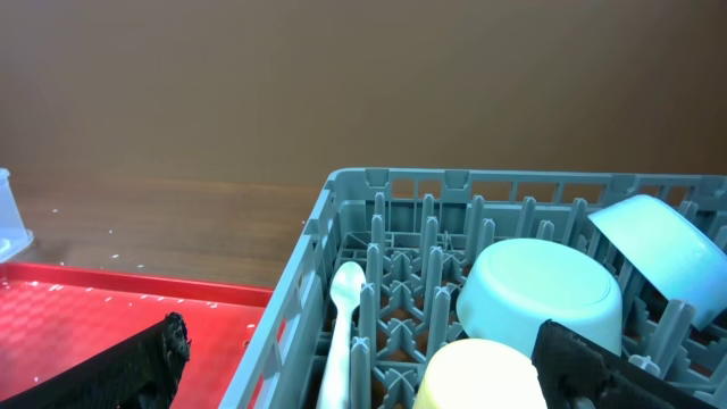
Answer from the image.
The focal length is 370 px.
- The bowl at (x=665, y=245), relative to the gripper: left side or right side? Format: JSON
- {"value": "right"}
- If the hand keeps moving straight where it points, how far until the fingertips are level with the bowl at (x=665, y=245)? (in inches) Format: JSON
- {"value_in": 6.5}
